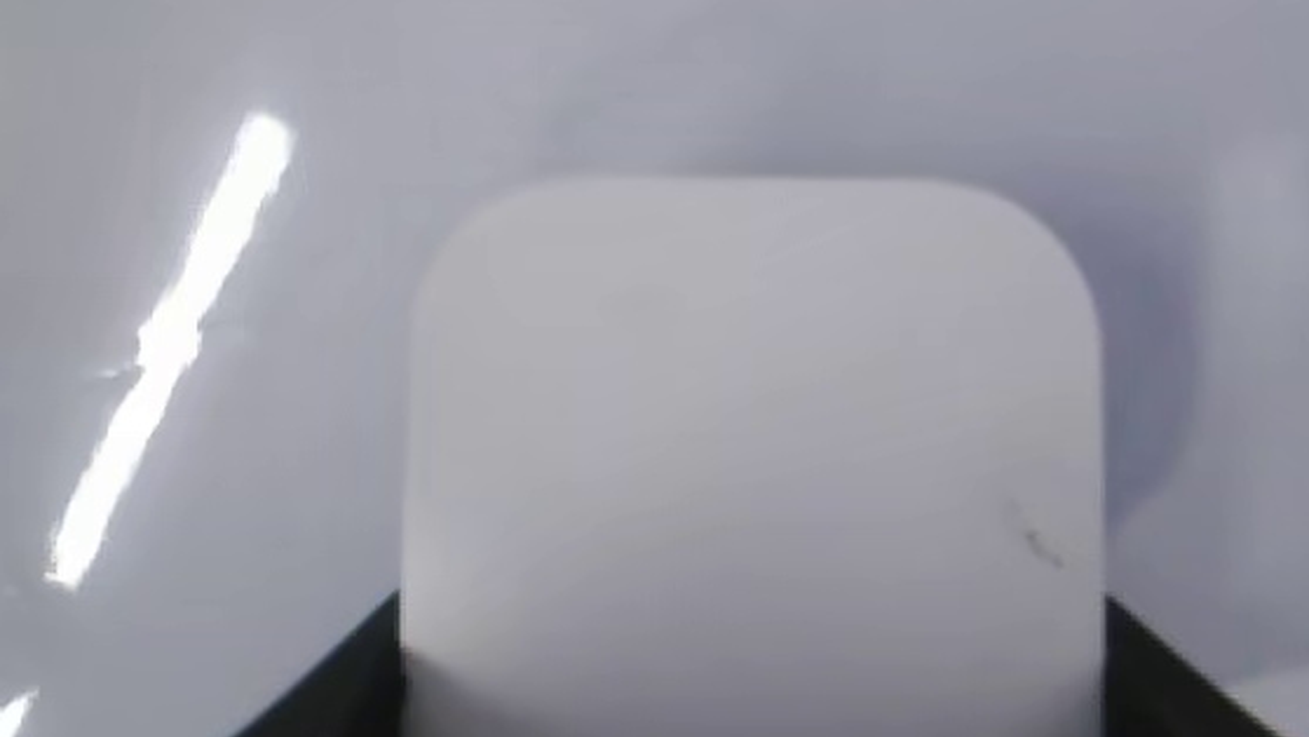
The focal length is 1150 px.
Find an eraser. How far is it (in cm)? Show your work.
Position in the image: (751, 437)
Edges: (402, 600), (1103, 600)
Size in pixels = 1103 − 402 = 701 px
True size ≈ 6.0 cm
Depth = focal length × true size / size in pixels = 1150 × 6.0 / 701 = 9.8 cm
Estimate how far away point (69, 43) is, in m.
0.14
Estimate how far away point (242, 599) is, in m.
0.15
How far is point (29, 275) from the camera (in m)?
0.15
